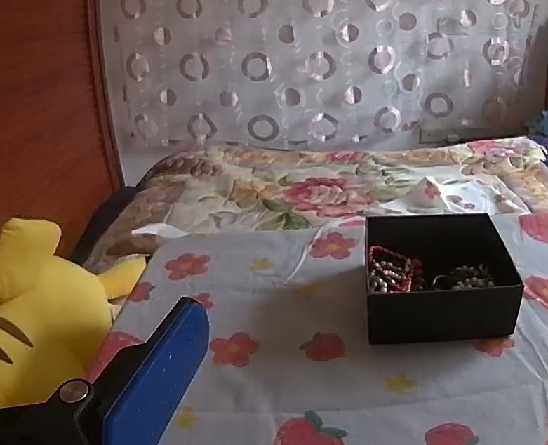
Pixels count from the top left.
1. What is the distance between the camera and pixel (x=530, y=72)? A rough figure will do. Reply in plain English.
1937mm from the camera.
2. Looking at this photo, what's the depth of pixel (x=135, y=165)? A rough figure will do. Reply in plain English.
2365mm or so.
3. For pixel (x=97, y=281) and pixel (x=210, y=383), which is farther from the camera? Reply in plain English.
Pixel (x=97, y=281), I'd say.
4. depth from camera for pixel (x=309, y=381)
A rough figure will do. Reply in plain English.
325mm.
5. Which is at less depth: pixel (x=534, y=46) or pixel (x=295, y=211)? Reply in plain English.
Pixel (x=295, y=211), I think.
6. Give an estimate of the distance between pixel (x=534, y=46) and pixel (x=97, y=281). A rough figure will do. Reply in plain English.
Approximately 2295mm.
